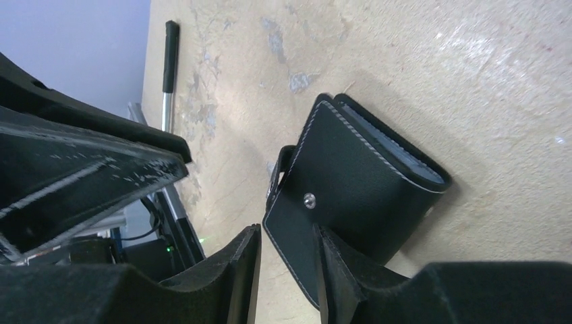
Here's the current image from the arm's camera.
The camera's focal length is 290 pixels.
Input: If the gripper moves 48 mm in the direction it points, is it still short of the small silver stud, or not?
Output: no
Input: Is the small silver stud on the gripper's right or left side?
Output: right
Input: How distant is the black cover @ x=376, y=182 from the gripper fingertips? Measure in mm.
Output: 54 mm
